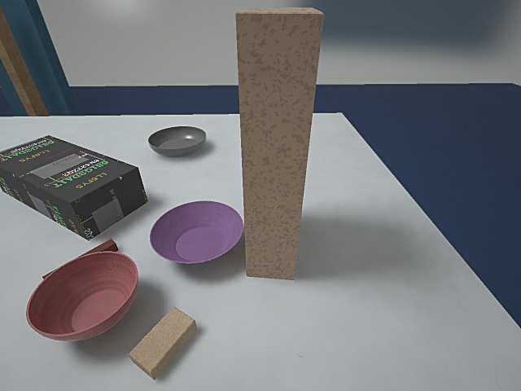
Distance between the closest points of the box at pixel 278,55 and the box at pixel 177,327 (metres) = 0.07m
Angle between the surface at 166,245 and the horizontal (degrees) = 45 deg
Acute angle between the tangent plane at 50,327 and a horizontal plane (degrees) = 59 deg
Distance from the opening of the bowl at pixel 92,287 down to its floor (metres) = 0.04m
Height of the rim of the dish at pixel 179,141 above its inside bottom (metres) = 0.02m
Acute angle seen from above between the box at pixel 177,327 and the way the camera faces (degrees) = 31 deg
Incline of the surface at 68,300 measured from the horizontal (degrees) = 51 deg
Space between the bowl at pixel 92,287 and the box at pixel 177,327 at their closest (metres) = 0.03m
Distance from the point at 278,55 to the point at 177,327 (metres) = 0.24m
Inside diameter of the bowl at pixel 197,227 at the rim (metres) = 0.11m
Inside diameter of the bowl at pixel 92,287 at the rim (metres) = 0.09m
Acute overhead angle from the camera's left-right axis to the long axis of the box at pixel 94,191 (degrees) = 30 deg
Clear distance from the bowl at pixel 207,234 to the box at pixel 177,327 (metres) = 0.04m
